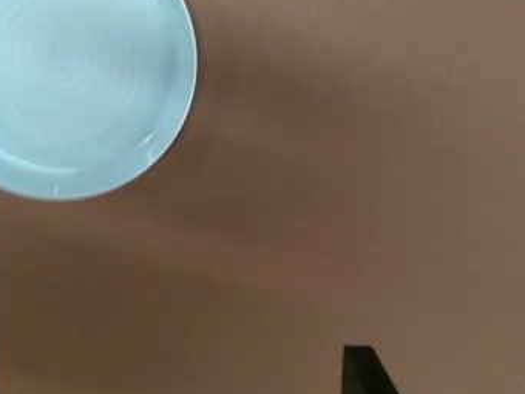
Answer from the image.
Q: Tell me the sideways offset of the light-blue plate at pixel (48, 44) relative to the end effector. Use cm. Return JSON. Use signs: + is right.
A: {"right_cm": -9.4}
Q: In the wrist camera, up or down from the end effector centerline, how far is the light-blue plate at pixel (48, 44) (cm)? Return JSON. Count up as positive.
A: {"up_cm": 9.7}
Q: How much more forward travel do the fingers need to be level with the light-blue plate at pixel (48, 44) (cm)? Return JSON.
A: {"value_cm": 23.9}
